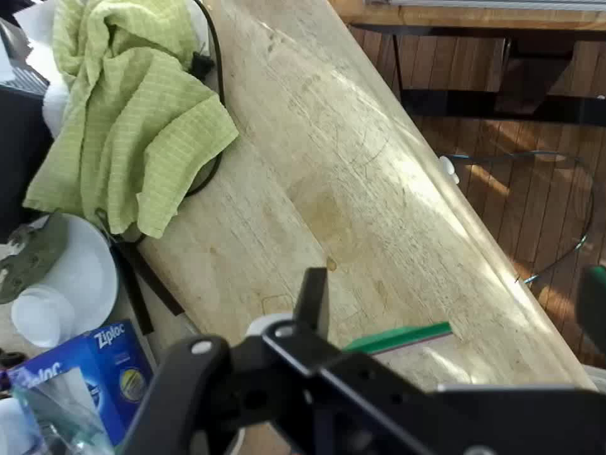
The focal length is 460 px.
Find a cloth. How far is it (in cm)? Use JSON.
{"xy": [148, 127], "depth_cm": 57.6}
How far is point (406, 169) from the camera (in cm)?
54.7
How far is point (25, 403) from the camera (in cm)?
57.8
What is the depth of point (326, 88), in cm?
56.5
